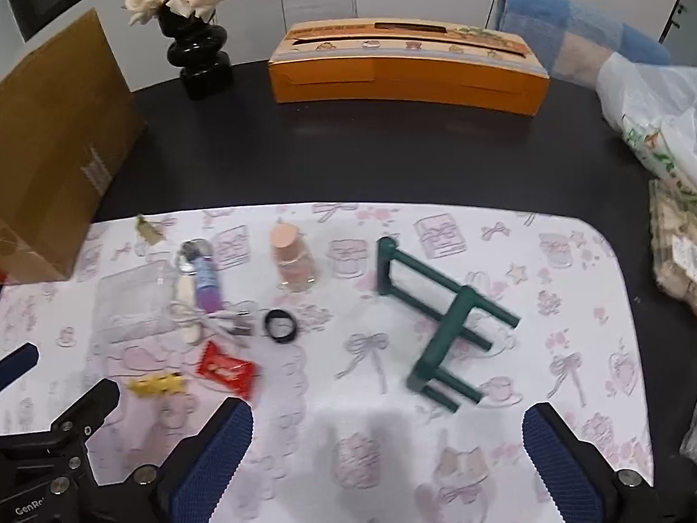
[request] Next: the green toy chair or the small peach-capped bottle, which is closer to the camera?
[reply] The green toy chair
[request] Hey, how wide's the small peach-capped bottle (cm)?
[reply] 2.5 cm
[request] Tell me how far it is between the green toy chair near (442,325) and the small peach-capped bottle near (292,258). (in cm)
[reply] 11.3 cm
